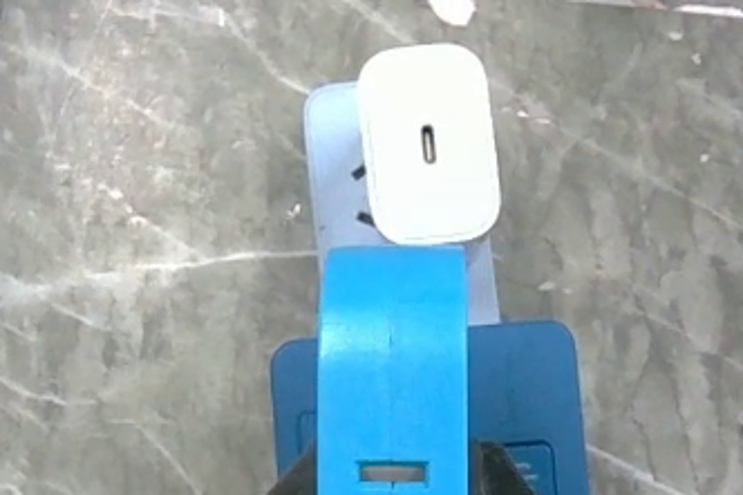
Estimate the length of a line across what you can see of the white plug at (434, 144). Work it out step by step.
Actual span ≈ 2.8 cm
Endpoints: (363, 153), (494, 137)
Apparent span = sqrt((494 - 363)^2 + (153 - 137)^2) = 132 px
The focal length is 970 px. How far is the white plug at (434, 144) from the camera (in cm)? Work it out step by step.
Distance = focal length * actual span / apparent span = 970 * 2.8 / 132 = 20.6 cm
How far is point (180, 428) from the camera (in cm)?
26.9
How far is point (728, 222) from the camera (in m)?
0.278
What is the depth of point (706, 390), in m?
0.275
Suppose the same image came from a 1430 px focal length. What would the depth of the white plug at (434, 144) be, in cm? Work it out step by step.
Distance = focal length * actual span / apparent span = 1430 * 2.8 / 132 = 30.3 cm
